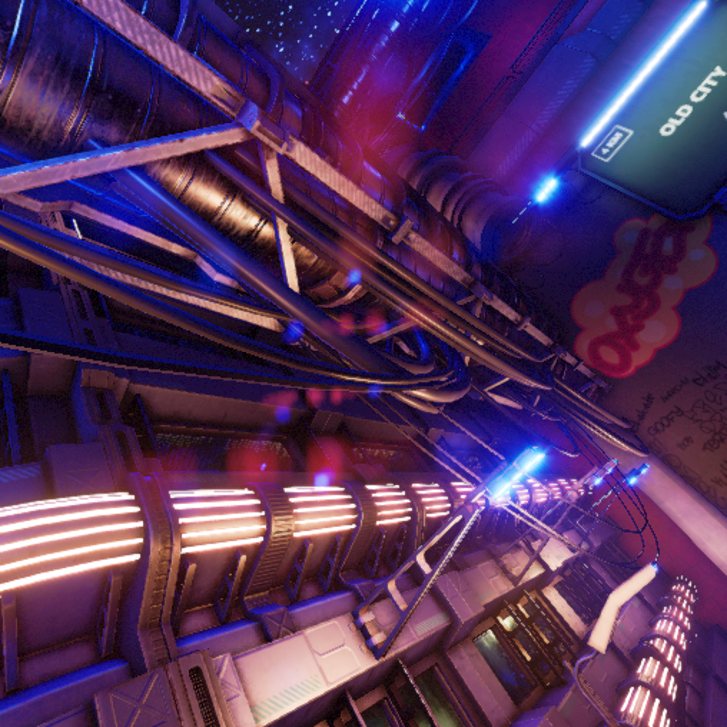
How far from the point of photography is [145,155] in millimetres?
3703

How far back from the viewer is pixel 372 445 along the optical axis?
39.1ft

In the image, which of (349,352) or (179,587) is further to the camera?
(179,587)

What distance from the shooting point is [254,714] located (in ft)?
13.7

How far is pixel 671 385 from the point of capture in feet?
57.8

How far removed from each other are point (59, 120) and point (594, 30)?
2826cm

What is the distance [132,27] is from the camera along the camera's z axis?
3298mm

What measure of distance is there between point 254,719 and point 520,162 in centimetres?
2691

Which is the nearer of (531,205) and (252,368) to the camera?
(252,368)

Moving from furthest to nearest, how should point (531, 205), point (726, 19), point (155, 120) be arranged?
1. point (726, 19)
2. point (531, 205)
3. point (155, 120)

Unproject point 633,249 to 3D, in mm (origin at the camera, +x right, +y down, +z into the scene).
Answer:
(10897, -4618, 19225)

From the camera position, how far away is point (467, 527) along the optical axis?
17.8 ft

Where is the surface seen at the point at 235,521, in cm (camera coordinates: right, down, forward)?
(-148, 182, 518)

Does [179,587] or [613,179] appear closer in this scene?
[179,587]

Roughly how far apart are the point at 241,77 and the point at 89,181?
3500 millimetres

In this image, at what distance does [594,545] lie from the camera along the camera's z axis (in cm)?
1510

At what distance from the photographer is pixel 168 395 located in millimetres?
7194

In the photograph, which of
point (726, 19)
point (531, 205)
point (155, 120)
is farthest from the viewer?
point (726, 19)

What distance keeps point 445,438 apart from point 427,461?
2055mm

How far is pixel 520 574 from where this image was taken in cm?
951

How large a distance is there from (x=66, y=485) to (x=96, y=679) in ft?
5.66

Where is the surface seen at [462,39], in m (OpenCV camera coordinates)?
(8.45, -27.93, 40.06)

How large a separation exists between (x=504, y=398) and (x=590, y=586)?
247 inches
